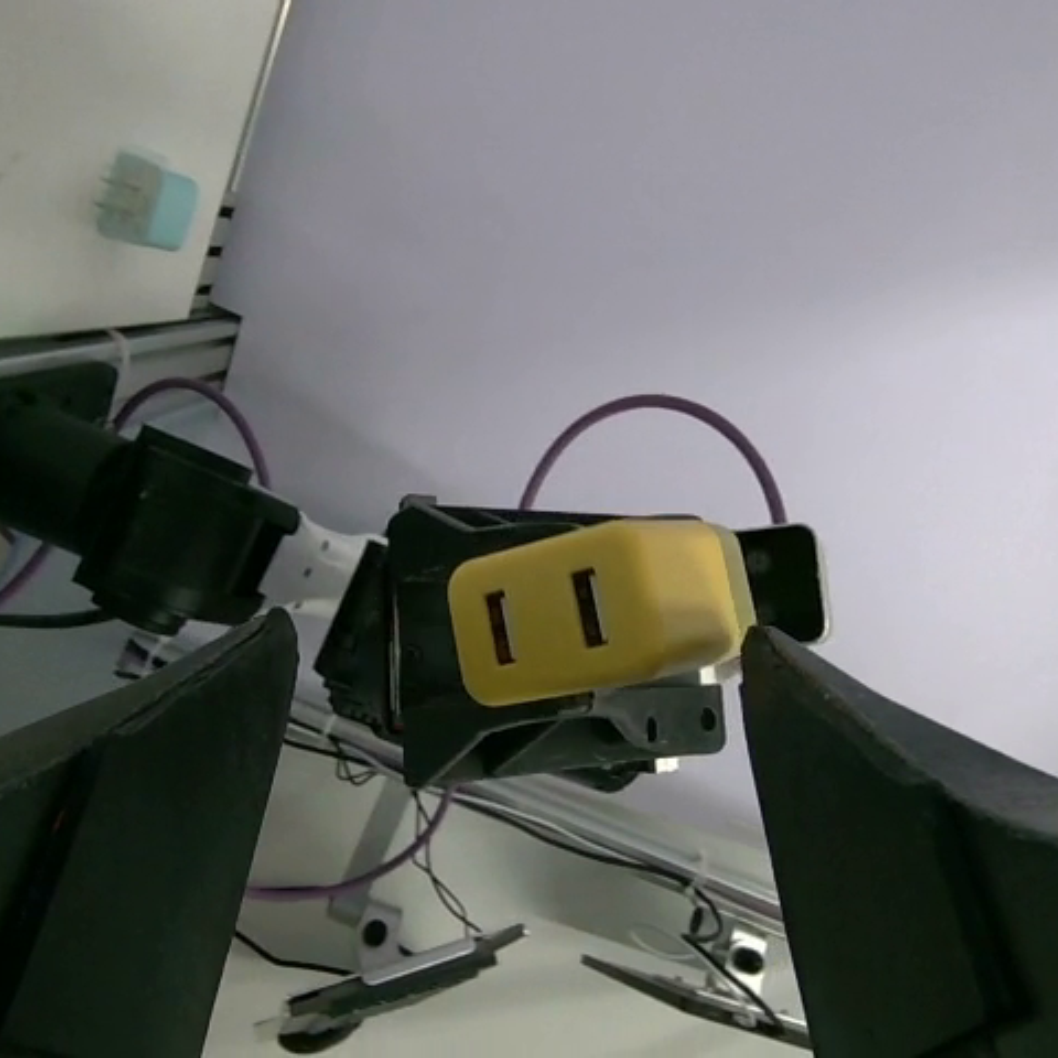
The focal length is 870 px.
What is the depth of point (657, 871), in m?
0.78
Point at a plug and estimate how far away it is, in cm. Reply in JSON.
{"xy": [598, 611], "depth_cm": 13.6}
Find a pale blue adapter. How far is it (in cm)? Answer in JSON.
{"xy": [139, 199], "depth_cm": 44.3}
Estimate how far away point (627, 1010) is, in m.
0.97
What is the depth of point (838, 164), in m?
0.62
